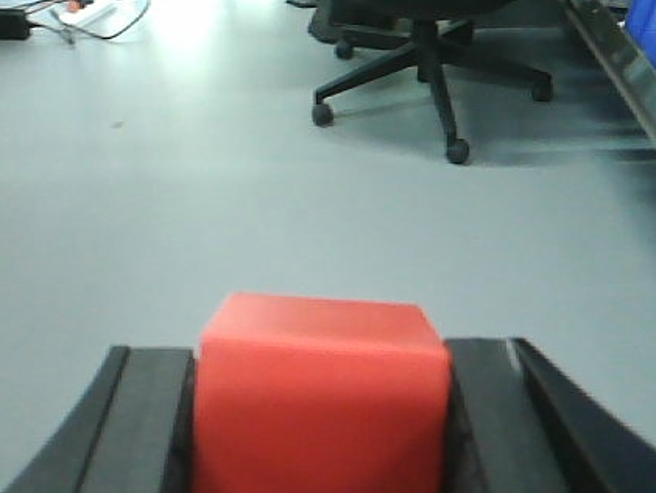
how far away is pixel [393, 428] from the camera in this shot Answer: 0.10 m
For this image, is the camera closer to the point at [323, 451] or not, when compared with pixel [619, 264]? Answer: yep
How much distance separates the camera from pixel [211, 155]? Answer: 1.86 m
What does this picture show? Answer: A gripper holds a red block-shaped object above a smooth grey floor, with the wheeled base of a chair and some cables in the background.
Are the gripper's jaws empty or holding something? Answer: Holding something
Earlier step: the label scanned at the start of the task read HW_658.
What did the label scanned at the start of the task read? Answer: HW_658
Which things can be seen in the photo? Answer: Red block-shaped object, dark gripper jaws, wheeled chair base, cables, grey floor
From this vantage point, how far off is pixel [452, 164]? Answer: 1.82 m
